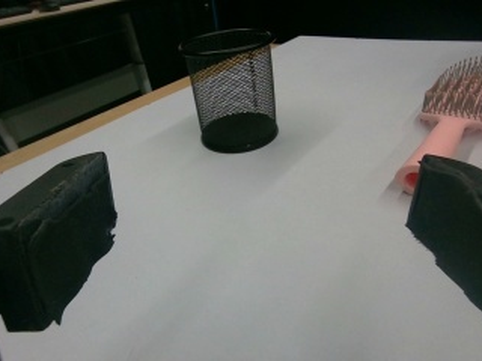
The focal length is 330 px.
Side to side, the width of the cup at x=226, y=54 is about 0.078 meters.
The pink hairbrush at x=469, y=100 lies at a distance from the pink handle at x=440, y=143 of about 0.086 meters.
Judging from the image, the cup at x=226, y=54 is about 0.128 meters long.
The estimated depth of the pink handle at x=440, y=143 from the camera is 0.258 meters.
